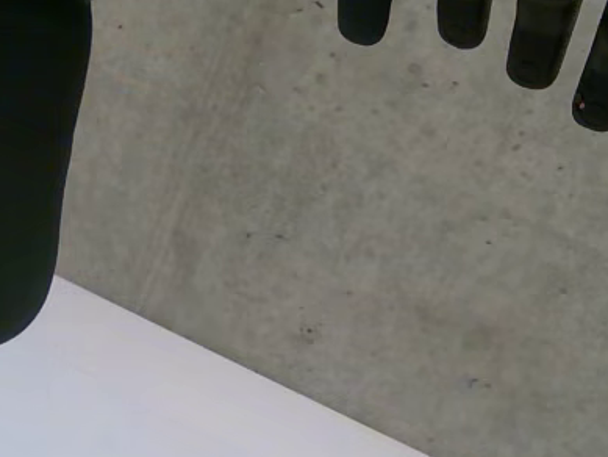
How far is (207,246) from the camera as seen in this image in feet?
2.482

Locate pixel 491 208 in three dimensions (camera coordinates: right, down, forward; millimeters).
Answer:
(208, -21, 673)

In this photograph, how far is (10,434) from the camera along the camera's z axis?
477 mm

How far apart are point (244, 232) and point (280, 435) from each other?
243mm

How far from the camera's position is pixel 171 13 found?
733 millimetres

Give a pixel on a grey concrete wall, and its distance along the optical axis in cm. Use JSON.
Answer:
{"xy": [472, 285], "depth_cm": 68.7}

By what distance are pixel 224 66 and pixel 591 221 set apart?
446 millimetres

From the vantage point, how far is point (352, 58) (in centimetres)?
69.1

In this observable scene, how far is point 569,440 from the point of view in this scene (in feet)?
2.232

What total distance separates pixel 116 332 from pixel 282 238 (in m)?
0.219

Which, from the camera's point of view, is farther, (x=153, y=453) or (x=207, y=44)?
(x=207, y=44)

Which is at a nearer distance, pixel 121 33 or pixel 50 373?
pixel 50 373

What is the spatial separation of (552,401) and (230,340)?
389 mm

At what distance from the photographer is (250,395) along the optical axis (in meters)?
0.693

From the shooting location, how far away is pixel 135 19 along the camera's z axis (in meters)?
0.744

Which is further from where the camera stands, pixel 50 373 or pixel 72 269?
pixel 72 269

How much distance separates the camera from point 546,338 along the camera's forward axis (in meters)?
0.674

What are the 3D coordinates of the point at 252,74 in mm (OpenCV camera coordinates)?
(-58, -175, 719)
